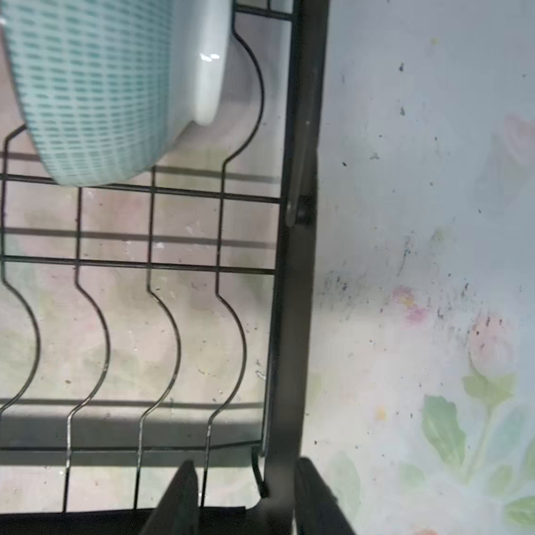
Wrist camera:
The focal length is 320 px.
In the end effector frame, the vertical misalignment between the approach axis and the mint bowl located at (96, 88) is 9.6 cm up.
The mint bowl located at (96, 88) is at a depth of 9.3 cm.
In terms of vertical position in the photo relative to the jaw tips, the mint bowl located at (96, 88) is further up.
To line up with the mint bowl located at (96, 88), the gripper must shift left.
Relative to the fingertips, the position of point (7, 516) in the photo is lower.
